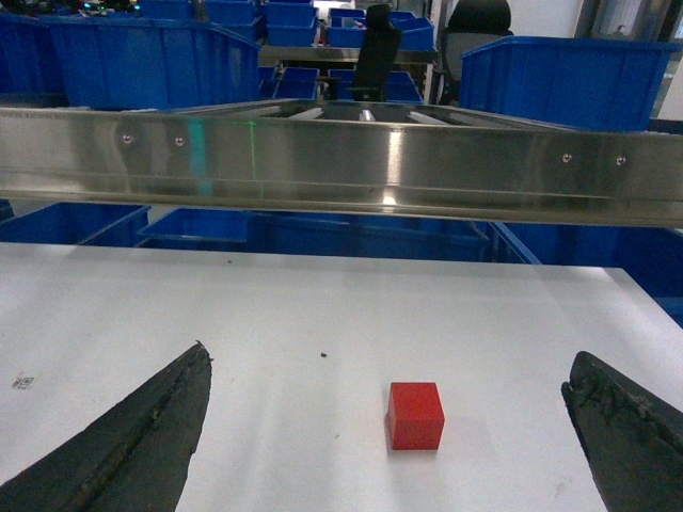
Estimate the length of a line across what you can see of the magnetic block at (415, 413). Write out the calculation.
Physical size ≈ 4.8 cm
Endpoints: (415, 382), (415, 449)
Size in pixels = 449 − 382 = 67 px
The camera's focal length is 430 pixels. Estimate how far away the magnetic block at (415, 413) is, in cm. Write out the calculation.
Distance = focal length × physical size ÷ size in pixels = 430 × 4.8 ÷ 67 = 30.8 cm
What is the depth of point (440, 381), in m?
0.38
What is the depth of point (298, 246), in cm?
84.3
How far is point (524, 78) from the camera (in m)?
0.88
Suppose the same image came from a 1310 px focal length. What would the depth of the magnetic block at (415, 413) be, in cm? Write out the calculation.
Distance = focal length × physical size ÷ size in pixels = 1310 × 4.8 ÷ 67 = 93.9 cm
